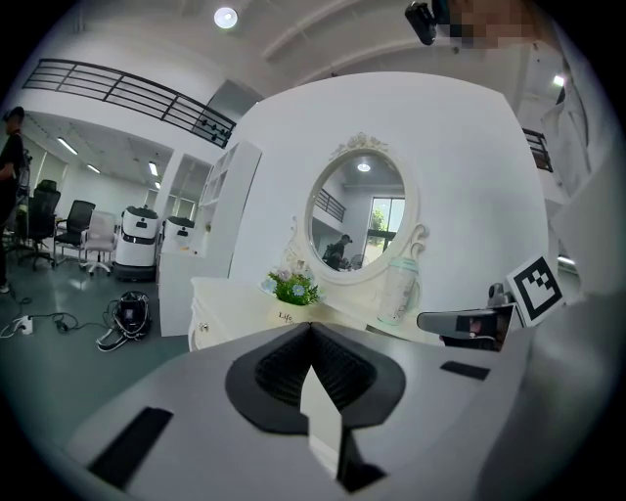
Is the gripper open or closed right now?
I can't tell for sure, because the view doesn't clearly show whether the tips of the gripper are touching.
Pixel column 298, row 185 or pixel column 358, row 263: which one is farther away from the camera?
pixel column 298, row 185
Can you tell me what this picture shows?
A wide fisheye view looks past a dark gripper at a white vanity with an oval mirror, a pot of flowers and a pale green container, in a large room with office chairs and a person at the left.
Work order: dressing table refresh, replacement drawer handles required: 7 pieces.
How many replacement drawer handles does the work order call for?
The work order calls for 7 pieces.
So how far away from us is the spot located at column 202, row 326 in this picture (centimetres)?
42.9 cm
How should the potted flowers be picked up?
Hold them gently by the pot and keep it upright, so the blooms and leaves don't get crushed.
